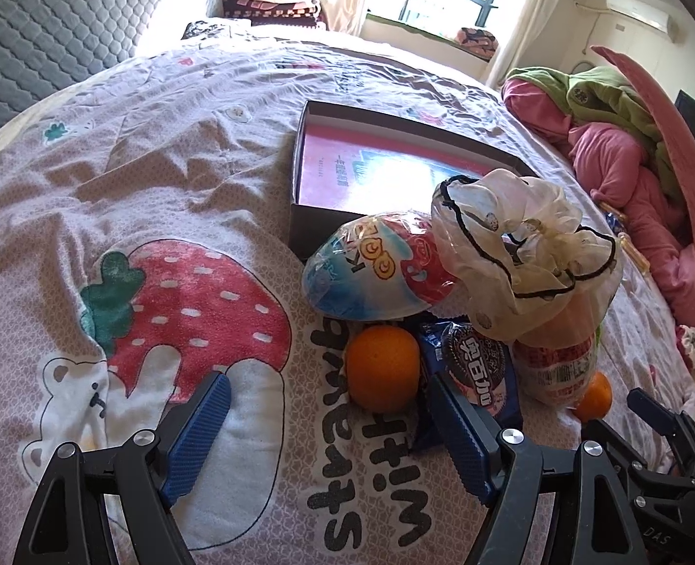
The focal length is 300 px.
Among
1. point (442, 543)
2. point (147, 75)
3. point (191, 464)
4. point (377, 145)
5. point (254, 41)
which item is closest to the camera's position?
point (191, 464)

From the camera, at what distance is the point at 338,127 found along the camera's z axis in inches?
12.69

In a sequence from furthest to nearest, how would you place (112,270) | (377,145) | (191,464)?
1. (377,145)
2. (112,270)
3. (191,464)

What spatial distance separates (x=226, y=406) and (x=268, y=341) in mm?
37

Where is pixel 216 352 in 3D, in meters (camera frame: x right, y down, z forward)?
(-0.057, 0.030, 0.120)

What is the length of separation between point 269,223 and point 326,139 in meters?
0.16

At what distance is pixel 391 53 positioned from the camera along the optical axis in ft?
3.46

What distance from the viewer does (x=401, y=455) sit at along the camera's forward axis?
0.386ft

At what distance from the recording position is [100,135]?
0.21 metres

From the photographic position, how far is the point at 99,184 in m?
0.17

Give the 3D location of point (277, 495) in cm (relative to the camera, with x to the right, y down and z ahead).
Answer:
(-2.6, 8.1, 9.3)

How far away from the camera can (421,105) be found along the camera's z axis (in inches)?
19.33

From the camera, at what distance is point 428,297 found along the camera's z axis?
12.7 centimetres

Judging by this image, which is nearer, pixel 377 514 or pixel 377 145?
pixel 377 514

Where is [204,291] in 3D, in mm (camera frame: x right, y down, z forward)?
(-68, 4, 132)

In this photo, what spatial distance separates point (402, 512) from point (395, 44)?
305.9 cm

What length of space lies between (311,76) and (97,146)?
37.8 cm

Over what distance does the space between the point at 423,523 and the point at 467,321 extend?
100 mm

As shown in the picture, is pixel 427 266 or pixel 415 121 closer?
pixel 427 266

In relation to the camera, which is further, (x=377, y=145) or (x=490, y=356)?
(x=377, y=145)

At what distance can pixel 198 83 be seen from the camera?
1.095ft

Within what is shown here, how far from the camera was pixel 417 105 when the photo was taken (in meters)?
0.48

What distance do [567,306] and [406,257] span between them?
7.9 centimetres
